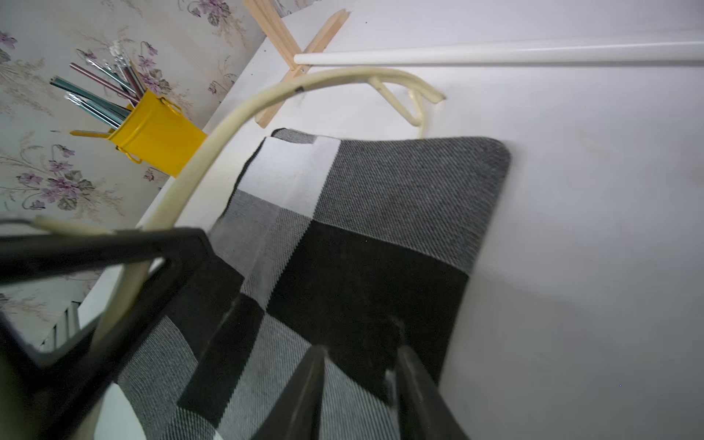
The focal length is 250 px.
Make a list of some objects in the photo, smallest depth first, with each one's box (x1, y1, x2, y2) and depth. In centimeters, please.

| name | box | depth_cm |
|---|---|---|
| checkered cloth | [118, 129, 510, 440] | 16.7 |
| white rod | [294, 33, 704, 65] | 21.3 |
| yellow bucket | [107, 90, 207, 177] | 36.8 |
| wooden stand | [244, 0, 349, 128] | 37.1 |

